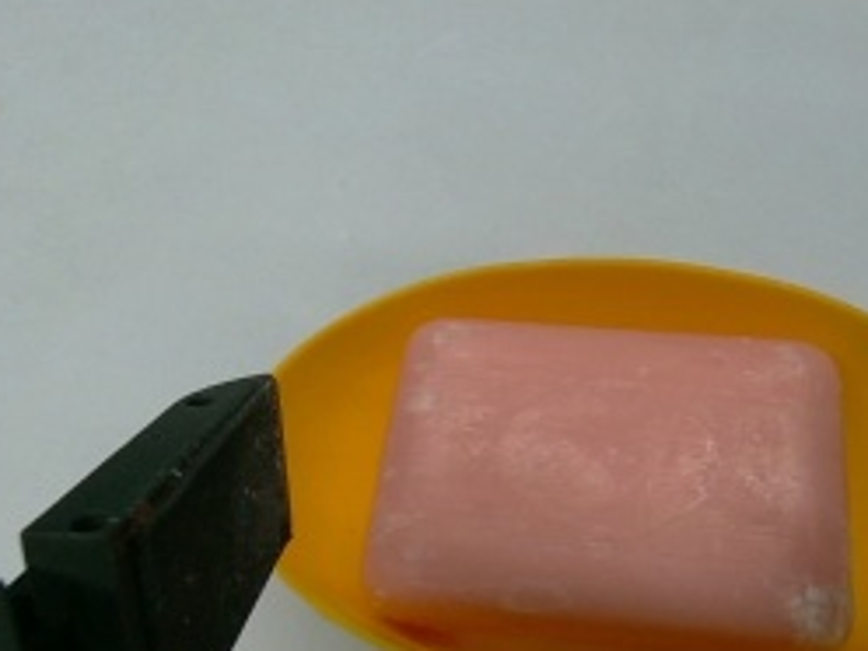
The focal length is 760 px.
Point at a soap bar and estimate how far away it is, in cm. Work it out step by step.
Location: (610, 498)
Endpoints: (382, 473), (846, 506)
Apparent span = √((846 − 382)² + (506 − 473)²) = 465 px
True span ≈ 7.3 cm
Depth = focal length × true span / apparent span = 760 × 7.3 / 465 = 11.9 cm
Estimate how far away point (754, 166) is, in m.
0.21
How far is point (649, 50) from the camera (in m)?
0.24
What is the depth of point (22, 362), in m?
0.21
